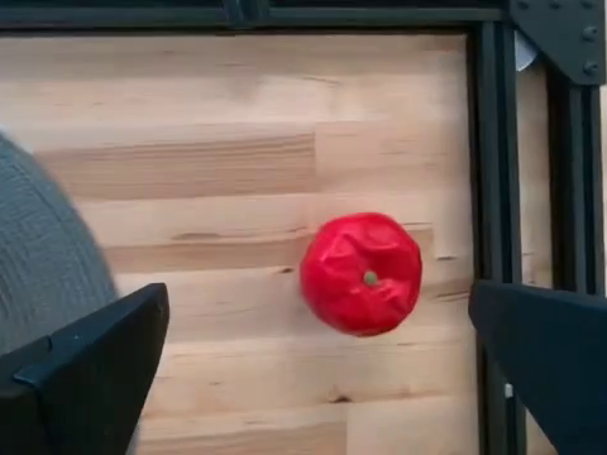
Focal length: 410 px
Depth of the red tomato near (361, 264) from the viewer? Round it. 21 cm
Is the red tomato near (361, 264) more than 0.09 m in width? No
